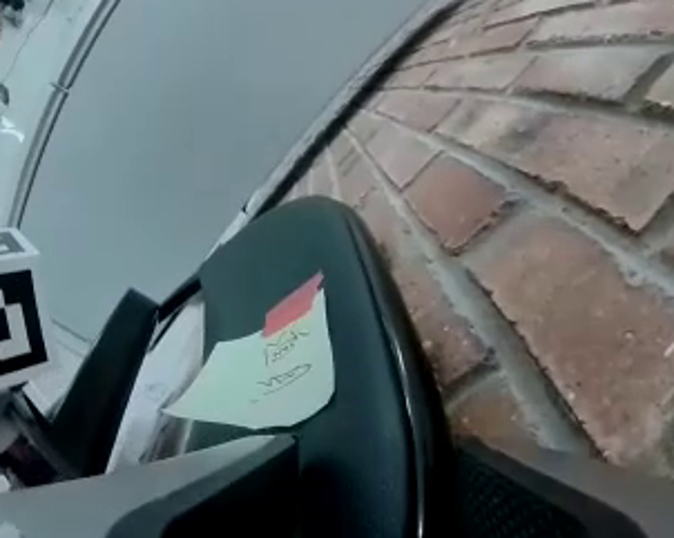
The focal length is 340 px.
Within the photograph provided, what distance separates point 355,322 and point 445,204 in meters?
0.12

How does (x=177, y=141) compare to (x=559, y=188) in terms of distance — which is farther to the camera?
(x=177, y=141)

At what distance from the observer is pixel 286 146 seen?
72.1 centimetres

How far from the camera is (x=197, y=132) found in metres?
0.69

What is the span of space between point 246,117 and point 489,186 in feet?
2.10

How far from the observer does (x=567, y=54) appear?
0.602 feet

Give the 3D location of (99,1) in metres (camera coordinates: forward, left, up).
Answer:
(0.515, 0.500, 0.541)

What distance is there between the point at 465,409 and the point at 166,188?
0.81 metres

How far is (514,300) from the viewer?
0.12m

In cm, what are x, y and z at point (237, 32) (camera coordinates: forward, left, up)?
(59.3, 20.8, 47.3)

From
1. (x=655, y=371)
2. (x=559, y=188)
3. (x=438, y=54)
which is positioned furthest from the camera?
(x=438, y=54)

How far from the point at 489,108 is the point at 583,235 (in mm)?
168

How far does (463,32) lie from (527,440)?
1.885 ft

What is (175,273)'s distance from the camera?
860 mm

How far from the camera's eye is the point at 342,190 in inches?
16.57

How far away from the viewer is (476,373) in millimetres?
117

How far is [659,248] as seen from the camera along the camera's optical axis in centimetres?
8.1

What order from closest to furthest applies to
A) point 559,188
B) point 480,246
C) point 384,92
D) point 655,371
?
point 655,371 → point 559,188 → point 480,246 → point 384,92

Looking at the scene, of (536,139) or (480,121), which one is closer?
(536,139)

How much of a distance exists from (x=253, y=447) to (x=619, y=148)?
17.8 centimetres

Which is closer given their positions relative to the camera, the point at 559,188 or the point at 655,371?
the point at 655,371

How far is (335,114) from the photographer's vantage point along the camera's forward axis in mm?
736

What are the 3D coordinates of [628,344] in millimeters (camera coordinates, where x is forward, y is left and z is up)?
(77, -84, -22)
